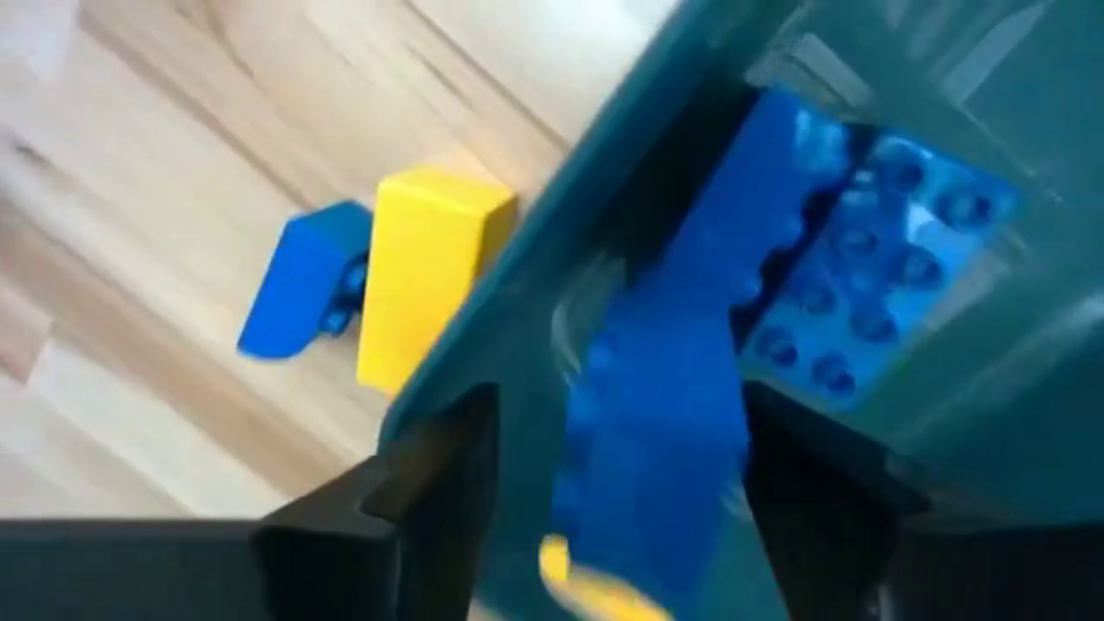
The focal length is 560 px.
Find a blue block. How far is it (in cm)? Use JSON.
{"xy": [307, 301], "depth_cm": 15.4}
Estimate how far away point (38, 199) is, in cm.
19.7
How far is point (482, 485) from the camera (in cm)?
9.0
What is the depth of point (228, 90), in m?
0.169
